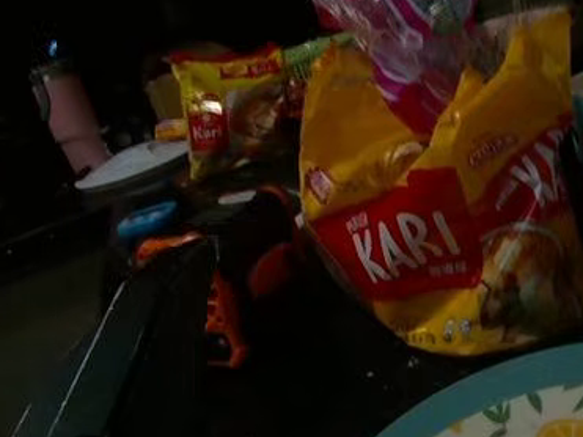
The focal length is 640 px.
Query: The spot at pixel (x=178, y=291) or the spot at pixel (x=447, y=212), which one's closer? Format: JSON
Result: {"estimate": "spot at pixel (x=178, y=291)"}
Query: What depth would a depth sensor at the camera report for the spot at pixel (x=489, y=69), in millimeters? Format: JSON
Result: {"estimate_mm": 269}
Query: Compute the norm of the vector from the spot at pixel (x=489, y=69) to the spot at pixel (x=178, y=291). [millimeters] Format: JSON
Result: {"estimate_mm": 221}
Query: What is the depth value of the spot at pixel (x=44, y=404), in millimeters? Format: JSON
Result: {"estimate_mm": 72}
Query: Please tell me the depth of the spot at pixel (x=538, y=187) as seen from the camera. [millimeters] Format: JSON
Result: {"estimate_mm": 252}
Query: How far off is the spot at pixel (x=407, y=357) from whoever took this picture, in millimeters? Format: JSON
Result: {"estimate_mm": 299}
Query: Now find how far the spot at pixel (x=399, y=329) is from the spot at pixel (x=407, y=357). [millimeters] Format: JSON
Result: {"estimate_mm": 15}
